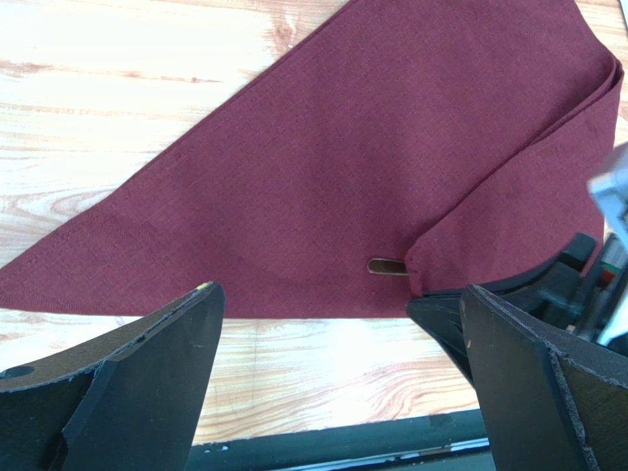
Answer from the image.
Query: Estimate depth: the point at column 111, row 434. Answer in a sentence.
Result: From the lens, the point at column 111, row 434 is about 3.2 inches away.
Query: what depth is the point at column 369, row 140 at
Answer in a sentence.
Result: From the viewpoint of this photo, the point at column 369, row 140 is 12.4 inches away.
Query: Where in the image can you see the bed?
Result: I'd need a view that shows the bed, and this one doesn't.
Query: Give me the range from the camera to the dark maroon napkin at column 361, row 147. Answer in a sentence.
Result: Relative to the camera, the dark maroon napkin at column 361, row 147 sits at a depth of 12.4 inches.
